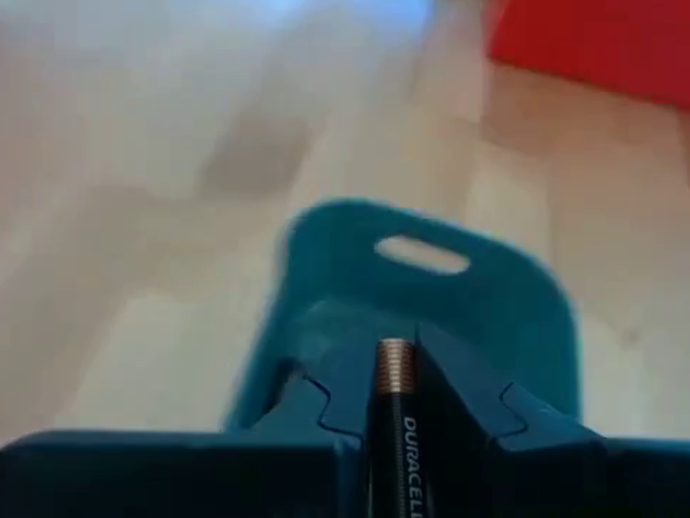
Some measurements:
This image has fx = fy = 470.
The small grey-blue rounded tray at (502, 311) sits 7 inches from the camera.
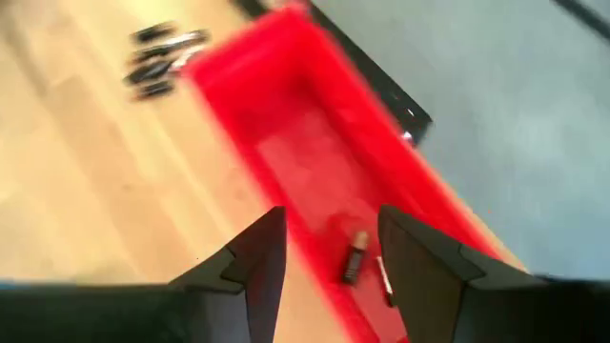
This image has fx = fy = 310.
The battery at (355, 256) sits 11 inches from the camera.
